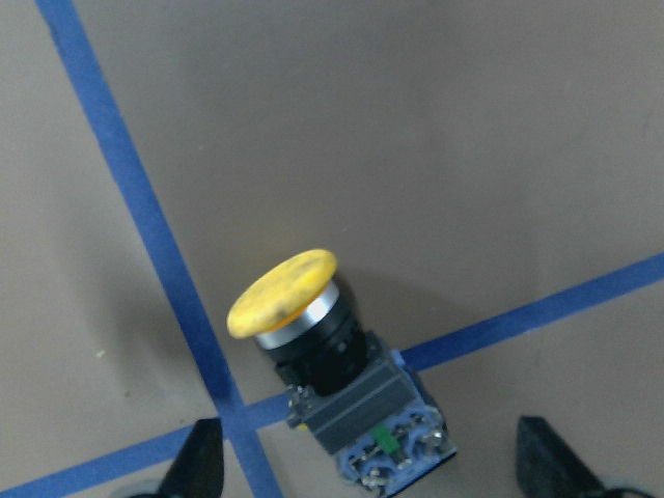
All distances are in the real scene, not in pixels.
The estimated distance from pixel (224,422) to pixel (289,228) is three inches.
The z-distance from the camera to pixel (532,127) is six inches.
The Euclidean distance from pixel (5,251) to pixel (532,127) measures seven inches.
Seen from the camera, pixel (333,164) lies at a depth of six inches.
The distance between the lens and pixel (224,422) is seven inches.
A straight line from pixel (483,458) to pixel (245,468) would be four inches long.
